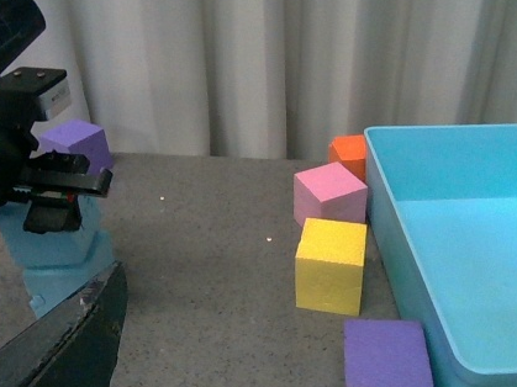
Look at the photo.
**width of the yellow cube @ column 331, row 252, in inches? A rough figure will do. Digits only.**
2

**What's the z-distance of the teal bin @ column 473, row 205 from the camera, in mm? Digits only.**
601

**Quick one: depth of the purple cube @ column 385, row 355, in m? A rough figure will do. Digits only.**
0.34

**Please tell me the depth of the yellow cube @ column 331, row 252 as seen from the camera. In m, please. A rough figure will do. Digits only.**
0.44

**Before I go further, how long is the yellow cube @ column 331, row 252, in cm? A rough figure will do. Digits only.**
8

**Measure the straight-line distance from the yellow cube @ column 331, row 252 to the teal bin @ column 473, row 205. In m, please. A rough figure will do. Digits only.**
0.25

